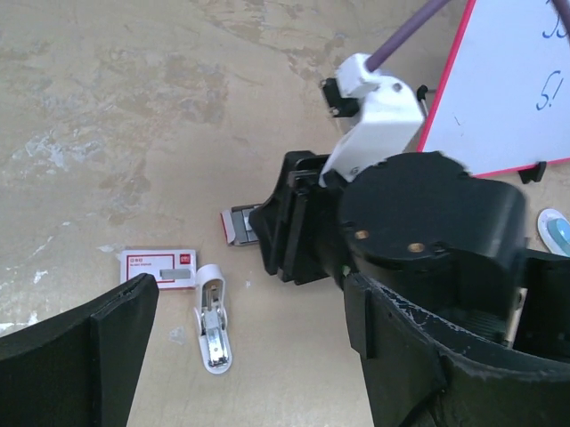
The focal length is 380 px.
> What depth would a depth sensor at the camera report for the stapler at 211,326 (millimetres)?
354
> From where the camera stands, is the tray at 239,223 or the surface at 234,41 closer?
tray at 239,223
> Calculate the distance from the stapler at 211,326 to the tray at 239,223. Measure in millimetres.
107
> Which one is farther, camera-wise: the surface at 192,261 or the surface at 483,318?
surface at 192,261
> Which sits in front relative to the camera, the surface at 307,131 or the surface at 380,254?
surface at 380,254
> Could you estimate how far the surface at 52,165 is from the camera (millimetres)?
359
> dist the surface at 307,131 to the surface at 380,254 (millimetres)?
349
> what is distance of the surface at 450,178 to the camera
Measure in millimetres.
154
